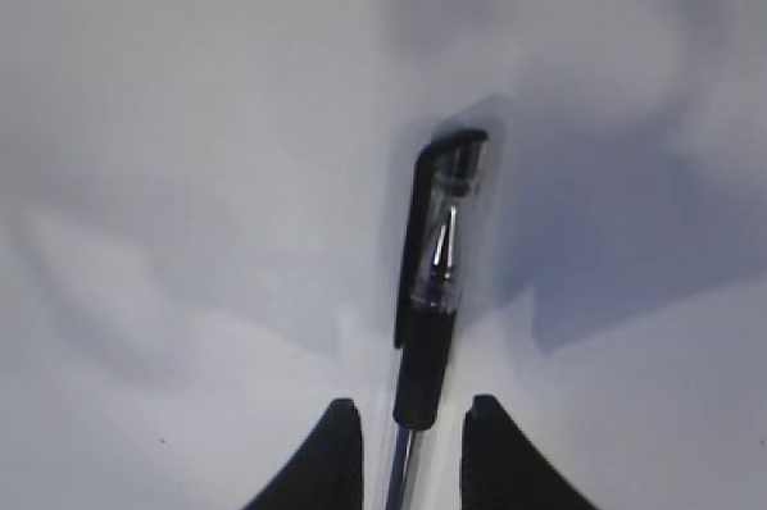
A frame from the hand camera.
What's the spacing between the jaw tips and the barrel at pixel (408,408)? I need it in cm. Format: JSON
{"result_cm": 2.2}
